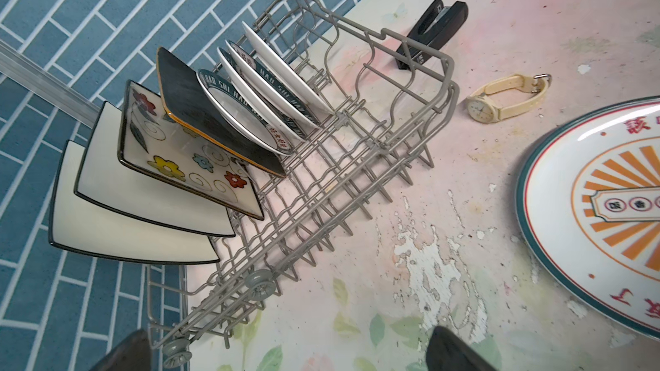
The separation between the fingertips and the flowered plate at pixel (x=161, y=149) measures 31.6 cm.
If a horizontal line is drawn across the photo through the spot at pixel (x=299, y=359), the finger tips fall above it.
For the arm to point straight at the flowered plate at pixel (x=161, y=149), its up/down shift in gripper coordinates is 5.0 cm down.
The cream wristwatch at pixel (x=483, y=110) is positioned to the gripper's right.
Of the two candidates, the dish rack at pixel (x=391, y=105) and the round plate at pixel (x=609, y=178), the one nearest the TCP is the round plate.
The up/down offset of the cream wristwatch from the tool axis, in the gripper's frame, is 0.6 cm up.
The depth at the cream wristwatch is 30.3 cm.
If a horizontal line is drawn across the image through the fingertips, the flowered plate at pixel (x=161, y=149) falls above it.
